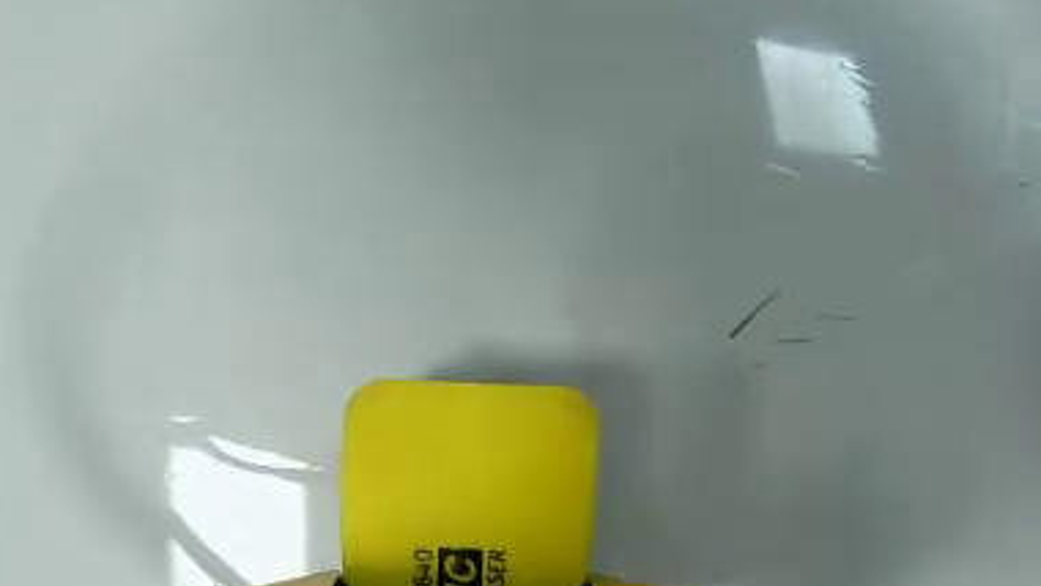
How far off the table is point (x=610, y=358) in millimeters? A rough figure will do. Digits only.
0
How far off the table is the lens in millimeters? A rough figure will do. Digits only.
141
